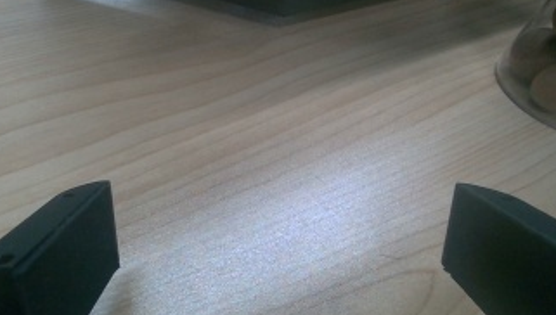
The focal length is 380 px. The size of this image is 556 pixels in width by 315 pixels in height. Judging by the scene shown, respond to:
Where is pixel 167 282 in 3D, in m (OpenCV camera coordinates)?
(-0.043, 0.049, 0.140)

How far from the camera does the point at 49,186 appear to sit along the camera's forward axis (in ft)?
0.506

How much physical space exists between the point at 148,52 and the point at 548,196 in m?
0.233

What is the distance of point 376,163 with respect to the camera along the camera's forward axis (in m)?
0.198

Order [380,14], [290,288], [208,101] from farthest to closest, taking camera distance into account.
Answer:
[380,14] > [208,101] > [290,288]

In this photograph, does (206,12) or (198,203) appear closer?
(198,203)

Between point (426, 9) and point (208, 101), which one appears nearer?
point (208, 101)

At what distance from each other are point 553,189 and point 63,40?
286mm

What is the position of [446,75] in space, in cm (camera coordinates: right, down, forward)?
(10.9, -5.3, 25.7)

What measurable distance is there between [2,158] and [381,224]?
174 millimetres

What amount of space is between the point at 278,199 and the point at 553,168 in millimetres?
159

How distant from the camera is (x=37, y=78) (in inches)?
7.57

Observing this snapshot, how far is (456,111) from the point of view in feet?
0.773

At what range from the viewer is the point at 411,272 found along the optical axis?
16.3cm

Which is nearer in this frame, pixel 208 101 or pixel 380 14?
pixel 208 101

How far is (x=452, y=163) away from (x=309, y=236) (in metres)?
0.096

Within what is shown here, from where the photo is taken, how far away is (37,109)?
0.180 meters

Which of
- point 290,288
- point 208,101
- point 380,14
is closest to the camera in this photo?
point 290,288

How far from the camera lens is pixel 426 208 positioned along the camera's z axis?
18.6cm

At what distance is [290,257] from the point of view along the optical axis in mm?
157

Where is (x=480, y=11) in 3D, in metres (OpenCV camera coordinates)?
(0.162, -0.117, 0.321)

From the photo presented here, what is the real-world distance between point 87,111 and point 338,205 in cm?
13.3

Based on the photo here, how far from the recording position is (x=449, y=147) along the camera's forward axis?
215 millimetres
